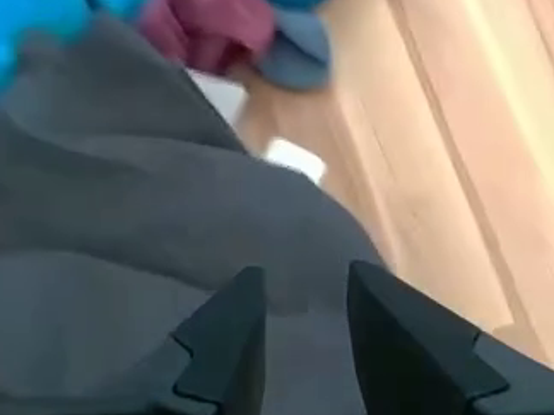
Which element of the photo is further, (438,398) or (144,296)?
(144,296)

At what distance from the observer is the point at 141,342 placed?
0.744 ft

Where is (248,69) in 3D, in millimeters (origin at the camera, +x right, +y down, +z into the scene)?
(-18, -89, 355)

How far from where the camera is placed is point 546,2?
1.116ft

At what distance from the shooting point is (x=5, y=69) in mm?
311

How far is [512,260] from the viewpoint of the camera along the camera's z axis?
1.007 ft

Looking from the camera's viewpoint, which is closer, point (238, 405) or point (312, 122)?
point (238, 405)

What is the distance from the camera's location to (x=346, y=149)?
0.34 m

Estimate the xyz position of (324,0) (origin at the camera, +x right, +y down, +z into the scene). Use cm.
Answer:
(3.1, -13.6, 36.0)

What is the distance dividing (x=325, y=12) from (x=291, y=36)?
40 millimetres

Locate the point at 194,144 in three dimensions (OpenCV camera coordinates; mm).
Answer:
(-38, -29, 252)

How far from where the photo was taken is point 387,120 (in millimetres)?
336

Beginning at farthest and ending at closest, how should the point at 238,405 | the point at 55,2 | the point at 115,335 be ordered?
the point at 55,2
the point at 115,335
the point at 238,405

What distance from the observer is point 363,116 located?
338 millimetres

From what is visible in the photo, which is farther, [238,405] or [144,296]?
[144,296]

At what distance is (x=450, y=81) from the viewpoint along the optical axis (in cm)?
33.6

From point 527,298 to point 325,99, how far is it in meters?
0.16

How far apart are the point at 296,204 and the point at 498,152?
0.15 meters

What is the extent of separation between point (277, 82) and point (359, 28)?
6.4cm

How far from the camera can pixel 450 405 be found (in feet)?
0.21

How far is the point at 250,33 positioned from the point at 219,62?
28mm

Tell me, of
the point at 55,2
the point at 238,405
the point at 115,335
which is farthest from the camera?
the point at 55,2

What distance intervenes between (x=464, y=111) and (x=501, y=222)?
0.07 metres
